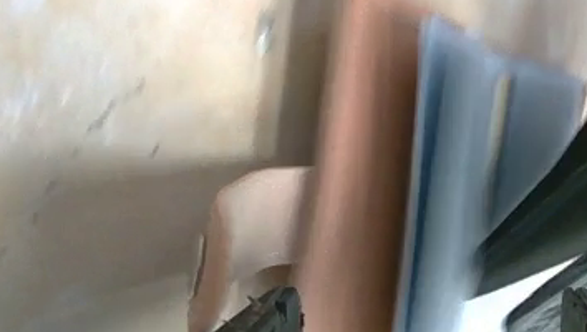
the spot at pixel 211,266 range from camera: 6.0 in
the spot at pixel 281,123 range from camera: 6.4 in
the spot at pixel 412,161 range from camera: 7.3 in
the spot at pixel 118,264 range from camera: 5.5 in
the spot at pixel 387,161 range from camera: 7.1 in
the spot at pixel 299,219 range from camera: 6.5 in
